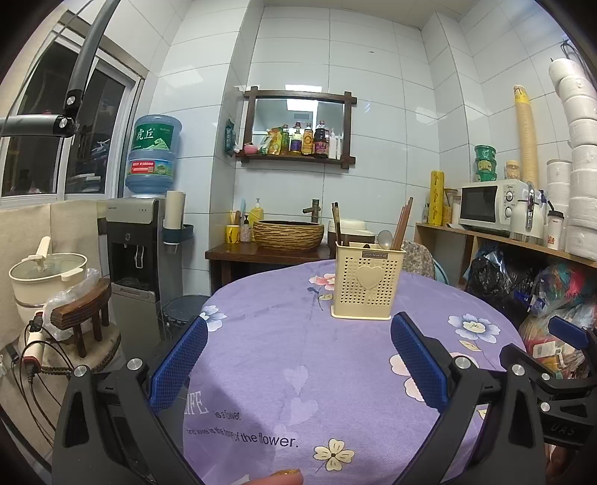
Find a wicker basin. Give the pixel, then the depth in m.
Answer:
[289, 234], 1.070 m

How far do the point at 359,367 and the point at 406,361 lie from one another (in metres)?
0.247

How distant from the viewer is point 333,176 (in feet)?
4.715

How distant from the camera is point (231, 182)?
4.512 feet

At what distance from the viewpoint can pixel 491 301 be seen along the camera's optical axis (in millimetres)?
663

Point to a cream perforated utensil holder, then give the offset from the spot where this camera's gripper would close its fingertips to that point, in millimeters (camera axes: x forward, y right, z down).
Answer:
(368, 285), offset (312, 139, 36)

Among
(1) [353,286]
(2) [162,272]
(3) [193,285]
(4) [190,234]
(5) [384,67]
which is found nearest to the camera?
(1) [353,286]

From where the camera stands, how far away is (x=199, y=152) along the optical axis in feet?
3.345

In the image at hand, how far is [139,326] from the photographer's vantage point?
87.7 cm

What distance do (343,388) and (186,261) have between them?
1.089m

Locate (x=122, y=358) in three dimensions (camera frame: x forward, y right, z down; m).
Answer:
(0.887, -0.989, 0.604)

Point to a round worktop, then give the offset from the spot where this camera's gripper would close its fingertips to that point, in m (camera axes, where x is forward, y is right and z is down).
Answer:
[283, 335], offset (0.249, -0.027, 0.114)

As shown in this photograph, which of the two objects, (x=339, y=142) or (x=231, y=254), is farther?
(x=339, y=142)

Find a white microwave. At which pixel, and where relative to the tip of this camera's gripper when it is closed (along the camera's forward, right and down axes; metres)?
(492, 205), offset (0.675, 0.943, -0.253)

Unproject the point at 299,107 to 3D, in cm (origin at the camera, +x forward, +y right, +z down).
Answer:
(135.4, 0.0, -98.2)

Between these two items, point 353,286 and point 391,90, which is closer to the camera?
point 353,286

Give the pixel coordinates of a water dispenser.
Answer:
(134,246)

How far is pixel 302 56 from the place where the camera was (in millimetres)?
1266

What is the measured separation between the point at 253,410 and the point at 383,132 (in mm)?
1671

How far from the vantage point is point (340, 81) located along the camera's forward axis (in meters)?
1.307

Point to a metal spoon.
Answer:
(384, 238)

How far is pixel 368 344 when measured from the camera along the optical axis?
0.364 metres

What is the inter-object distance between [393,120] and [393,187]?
50.7 centimetres
